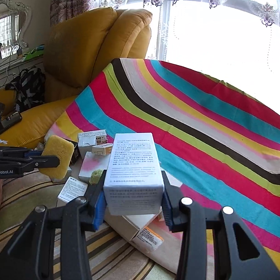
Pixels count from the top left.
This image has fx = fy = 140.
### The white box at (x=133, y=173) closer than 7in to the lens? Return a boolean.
true

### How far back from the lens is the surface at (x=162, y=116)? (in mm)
488mm

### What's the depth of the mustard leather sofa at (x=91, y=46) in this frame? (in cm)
45.7cm

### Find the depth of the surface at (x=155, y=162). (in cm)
11.3cm

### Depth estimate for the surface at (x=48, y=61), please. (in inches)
26.7in

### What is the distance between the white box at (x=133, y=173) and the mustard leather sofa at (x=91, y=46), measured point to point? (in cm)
56.9cm

